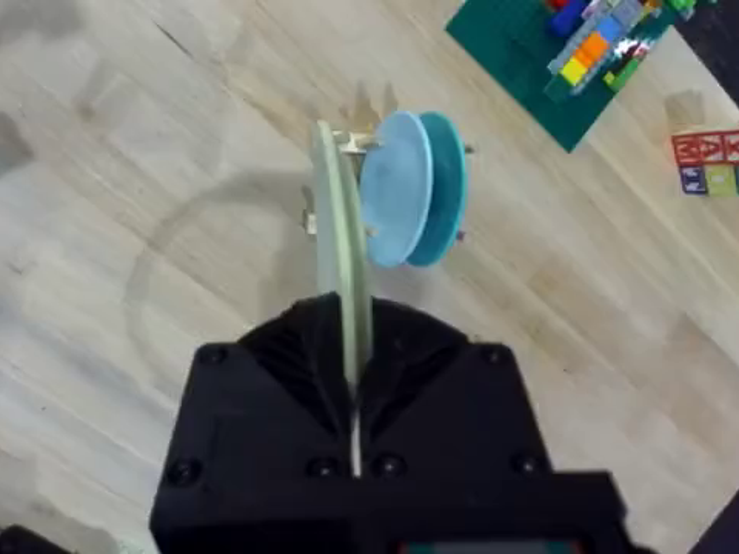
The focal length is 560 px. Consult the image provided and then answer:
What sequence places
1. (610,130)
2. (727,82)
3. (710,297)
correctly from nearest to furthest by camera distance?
(610,130)
(710,297)
(727,82)

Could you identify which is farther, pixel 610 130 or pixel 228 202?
pixel 610 130

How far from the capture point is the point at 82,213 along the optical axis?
42.2 centimetres

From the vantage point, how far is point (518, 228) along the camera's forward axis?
0.519m

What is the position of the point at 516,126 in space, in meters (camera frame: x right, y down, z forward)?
(0.130, -0.133, 0.502)

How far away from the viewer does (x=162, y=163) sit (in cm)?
43.1

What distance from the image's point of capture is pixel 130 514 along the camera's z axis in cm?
47.2

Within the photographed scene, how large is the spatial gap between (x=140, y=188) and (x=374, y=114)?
0.646ft

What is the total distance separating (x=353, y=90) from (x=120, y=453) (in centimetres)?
35.6

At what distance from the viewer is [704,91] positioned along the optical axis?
545 mm

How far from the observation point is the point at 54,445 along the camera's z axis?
0.446 meters

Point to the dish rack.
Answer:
(341, 150)

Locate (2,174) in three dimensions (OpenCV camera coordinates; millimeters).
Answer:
(-270, -76, 403)

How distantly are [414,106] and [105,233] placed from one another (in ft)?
0.887

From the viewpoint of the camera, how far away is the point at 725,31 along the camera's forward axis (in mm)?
1638

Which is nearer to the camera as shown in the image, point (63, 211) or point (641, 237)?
point (63, 211)

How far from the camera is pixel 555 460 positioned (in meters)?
0.574

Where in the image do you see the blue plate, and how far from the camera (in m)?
(411, 183), 0.386 m

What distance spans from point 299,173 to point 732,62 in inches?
67.77
